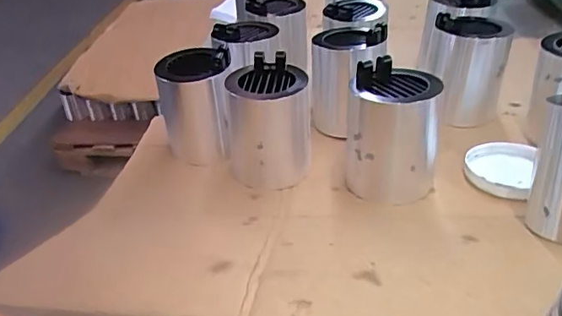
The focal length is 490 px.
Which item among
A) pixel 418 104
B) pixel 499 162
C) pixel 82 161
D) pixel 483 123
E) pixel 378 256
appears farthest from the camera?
pixel 82 161

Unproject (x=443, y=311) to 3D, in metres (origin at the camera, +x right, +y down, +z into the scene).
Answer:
(0.103, 0.097, 0.312)

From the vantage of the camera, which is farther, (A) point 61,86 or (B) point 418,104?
(A) point 61,86

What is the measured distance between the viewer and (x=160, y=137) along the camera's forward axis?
0.63 m

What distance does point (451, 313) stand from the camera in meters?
0.31

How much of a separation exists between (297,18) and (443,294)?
17.48 inches

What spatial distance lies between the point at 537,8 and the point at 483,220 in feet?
2.65

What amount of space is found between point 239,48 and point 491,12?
1.080 feet

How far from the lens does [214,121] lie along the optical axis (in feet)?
1.92

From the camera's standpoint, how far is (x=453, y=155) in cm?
57.7

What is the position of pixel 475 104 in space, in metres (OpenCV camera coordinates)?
(0.234, -0.064, 0.609)

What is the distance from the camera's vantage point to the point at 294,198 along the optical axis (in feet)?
1.72

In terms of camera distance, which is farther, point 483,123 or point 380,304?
point 483,123

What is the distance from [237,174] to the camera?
0.56 m

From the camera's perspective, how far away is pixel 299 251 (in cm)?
40.3

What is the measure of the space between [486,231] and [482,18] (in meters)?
0.33

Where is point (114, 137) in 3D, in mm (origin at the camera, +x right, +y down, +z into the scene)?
(-631, -78, 1822)

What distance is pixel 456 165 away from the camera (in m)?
0.56

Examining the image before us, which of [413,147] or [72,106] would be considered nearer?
[413,147]

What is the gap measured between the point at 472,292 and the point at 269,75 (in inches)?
12.02

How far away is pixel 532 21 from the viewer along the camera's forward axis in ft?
3.65

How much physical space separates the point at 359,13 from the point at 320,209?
29.7 cm

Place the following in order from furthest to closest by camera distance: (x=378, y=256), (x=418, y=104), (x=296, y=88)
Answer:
(x=296, y=88) → (x=418, y=104) → (x=378, y=256)
